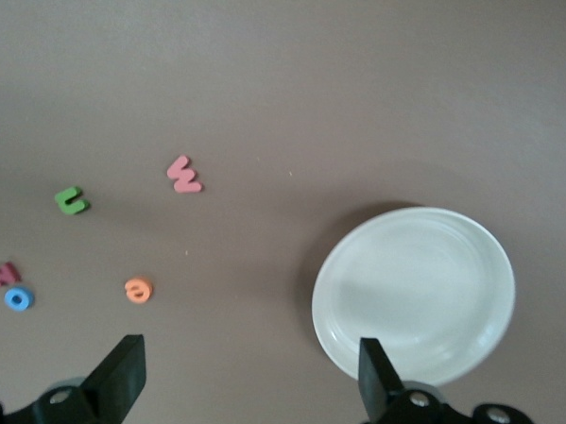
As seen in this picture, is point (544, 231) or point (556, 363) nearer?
point (544, 231)

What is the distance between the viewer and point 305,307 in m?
0.388

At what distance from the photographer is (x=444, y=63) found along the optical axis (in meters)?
0.326

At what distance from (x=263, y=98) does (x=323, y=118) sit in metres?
0.058

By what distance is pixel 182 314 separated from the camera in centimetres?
39.1

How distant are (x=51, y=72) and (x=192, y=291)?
0.812 ft

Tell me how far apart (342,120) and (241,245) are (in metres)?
0.157

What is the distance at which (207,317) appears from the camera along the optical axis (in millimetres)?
392

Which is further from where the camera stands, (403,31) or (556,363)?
(556,363)

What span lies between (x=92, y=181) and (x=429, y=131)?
1.073ft

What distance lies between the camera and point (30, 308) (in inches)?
15.37

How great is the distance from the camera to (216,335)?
39.8cm

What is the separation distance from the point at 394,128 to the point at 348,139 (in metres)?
0.044

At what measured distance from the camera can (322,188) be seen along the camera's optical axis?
0.355 meters

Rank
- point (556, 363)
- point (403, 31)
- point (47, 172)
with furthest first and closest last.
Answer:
point (556, 363) → point (47, 172) → point (403, 31)

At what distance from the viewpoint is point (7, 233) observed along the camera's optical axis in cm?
36.9

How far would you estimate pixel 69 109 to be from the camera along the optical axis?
0.338 metres

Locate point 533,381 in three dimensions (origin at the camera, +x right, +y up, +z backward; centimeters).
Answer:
(28.1, -19.0, -40.8)

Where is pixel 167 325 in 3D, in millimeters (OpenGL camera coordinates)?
(-125, -123, -395)

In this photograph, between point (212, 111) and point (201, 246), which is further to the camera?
point (201, 246)

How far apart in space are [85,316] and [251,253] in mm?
198

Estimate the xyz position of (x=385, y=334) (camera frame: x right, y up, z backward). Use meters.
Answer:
(0.109, -0.131, -0.390)

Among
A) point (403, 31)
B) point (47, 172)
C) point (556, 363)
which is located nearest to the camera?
point (403, 31)
